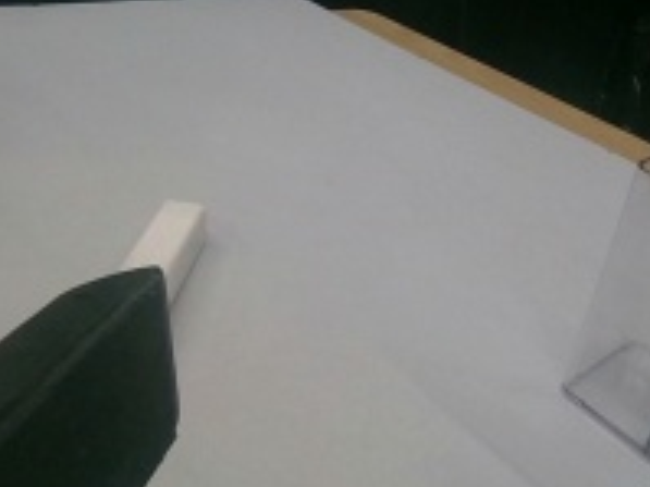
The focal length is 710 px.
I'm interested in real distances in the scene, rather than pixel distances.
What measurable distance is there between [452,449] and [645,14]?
2048 millimetres

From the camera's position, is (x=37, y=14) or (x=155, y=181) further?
(x=37, y=14)

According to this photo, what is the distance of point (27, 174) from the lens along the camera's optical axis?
38.0 centimetres

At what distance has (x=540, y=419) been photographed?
0.264 metres

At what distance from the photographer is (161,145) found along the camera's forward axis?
0.425 metres

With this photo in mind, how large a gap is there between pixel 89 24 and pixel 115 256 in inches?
13.04

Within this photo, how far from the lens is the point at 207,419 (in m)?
0.252

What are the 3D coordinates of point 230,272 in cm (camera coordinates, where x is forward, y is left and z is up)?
(32.6, 4.1, -1.3)

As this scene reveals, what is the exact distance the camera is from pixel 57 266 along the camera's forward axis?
31.7 cm

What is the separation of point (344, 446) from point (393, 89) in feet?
1.176

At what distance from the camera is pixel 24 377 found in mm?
67

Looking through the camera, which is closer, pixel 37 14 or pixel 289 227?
pixel 289 227

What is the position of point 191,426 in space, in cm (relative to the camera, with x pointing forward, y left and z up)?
(24.8, 4.5, -6.2)

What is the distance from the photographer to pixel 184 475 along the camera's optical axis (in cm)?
23.0

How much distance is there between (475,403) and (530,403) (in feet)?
0.075

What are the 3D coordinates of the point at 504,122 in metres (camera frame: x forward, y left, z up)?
(0.513, -0.133, 0.089)

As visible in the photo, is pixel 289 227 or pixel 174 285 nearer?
pixel 174 285

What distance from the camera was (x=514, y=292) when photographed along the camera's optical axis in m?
0.334

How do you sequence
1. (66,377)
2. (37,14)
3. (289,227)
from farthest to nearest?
(37,14), (289,227), (66,377)

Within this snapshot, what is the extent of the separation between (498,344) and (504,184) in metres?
0.156

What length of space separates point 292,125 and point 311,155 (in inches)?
1.71

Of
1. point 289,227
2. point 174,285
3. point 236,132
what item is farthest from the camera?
point 236,132

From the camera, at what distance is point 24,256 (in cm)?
32.1
